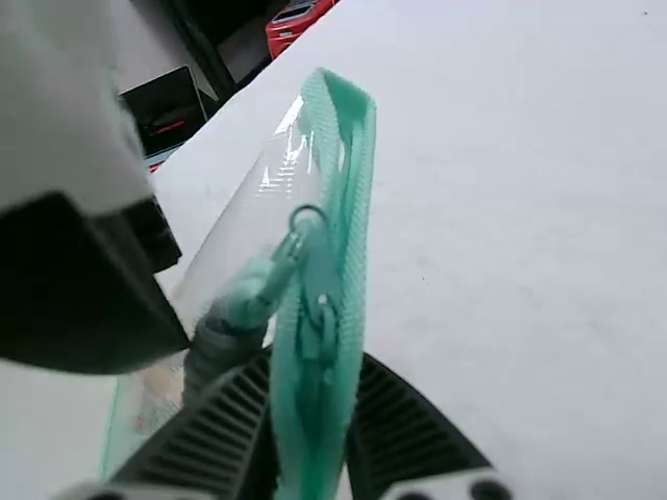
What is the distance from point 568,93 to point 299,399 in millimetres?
275

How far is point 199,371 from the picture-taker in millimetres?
111

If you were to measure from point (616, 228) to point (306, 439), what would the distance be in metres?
0.19

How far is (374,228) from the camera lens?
29.5 cm

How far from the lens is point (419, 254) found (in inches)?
10.33

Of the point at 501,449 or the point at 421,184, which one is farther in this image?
the point at 421,184

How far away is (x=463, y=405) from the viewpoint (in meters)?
0.20

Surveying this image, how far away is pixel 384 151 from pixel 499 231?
4.79 inches

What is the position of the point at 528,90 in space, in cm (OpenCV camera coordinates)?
(12.9, -10.7, 30.9)

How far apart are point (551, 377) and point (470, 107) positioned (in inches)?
7.96

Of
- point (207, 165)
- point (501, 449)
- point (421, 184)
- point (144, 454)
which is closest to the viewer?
point (144, 454)

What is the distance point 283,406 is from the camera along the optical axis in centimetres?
9.8

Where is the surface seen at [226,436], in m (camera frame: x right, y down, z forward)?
(-0.019, 0.034, 0.087)

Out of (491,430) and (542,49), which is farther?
(542,49)

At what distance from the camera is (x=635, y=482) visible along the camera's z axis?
155mm

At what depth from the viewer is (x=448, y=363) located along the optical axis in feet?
0.70

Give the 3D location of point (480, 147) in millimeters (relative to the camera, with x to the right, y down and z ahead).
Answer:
(93, -67, 295)

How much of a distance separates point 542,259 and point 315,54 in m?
0.38

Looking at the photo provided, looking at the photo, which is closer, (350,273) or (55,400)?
(350,273)

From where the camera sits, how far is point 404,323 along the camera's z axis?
0.779 feet

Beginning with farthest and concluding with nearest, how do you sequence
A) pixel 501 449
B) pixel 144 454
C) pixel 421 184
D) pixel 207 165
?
1. pixel 207 165
2. pixel 421 184
3. pixel 501 449
4. pixel 144 454

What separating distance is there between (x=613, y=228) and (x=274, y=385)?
18.9 centimetres

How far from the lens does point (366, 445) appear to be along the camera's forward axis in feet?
0.29
